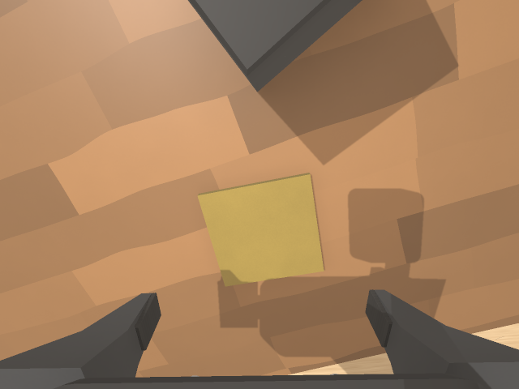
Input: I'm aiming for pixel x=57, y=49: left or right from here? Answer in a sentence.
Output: The side of the gripper that pixel x=57, y=49 is on is the left.
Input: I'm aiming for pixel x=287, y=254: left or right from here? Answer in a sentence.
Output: The side of the gripper that pixel x=287, y=254 is on is the right.
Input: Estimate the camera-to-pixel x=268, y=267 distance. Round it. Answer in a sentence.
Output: From where the picture was taken, pixel x=268, y=267 is about 17 cm away.
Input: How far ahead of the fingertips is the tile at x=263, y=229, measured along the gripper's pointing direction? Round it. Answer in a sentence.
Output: Moving straight along its axis, the tool tip reaches the level of the tile at x=263, y=229 after 6 cm.
